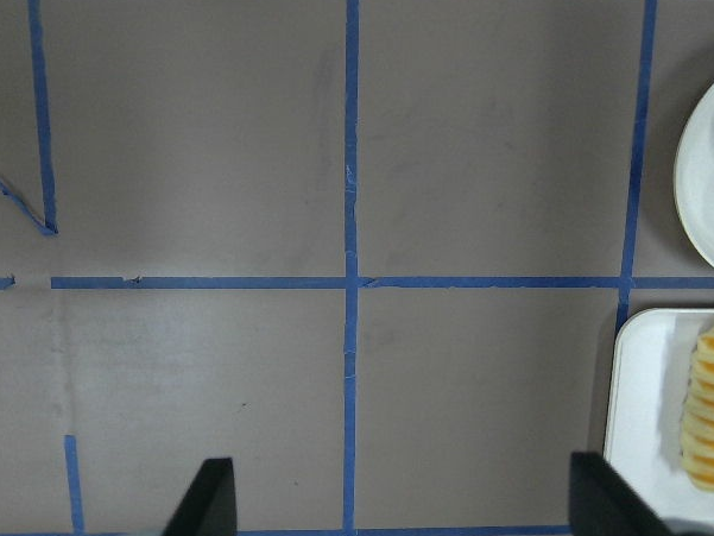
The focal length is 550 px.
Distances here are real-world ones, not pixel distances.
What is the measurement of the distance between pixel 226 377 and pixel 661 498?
420 millimetres

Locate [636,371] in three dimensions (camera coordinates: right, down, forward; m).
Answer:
(0.250, 0.092, 0.493)

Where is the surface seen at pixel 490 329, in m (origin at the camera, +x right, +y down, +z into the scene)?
(0.116, 0.054, 0.482)

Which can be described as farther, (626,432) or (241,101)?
(626,432)

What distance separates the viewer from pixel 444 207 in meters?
0.46

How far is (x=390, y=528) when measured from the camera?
514 mm

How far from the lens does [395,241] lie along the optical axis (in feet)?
1.52

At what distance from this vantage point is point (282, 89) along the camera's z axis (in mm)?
439

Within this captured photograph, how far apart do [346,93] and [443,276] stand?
0.561ft

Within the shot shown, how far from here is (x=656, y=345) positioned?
0.49 meters

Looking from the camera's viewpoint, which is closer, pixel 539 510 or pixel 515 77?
pixel 515 77

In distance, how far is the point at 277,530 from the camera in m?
0.51

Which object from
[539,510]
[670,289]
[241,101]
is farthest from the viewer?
[539,510]

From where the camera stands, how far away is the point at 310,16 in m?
0.43

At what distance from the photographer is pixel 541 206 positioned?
464mm

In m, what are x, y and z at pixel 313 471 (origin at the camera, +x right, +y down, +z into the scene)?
(-0.040, 0.184, 0.500)

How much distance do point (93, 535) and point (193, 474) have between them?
0.365 feet

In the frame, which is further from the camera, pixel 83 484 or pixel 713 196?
pixel 83 484

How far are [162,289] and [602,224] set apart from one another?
0.38 m

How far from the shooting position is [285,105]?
1.446ft

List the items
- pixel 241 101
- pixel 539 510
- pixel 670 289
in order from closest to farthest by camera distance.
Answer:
pixel 241 101 < pixel 670 289 < pixel 539 510

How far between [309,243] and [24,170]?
0.768 ft

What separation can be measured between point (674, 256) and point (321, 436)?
34.6 centimetres
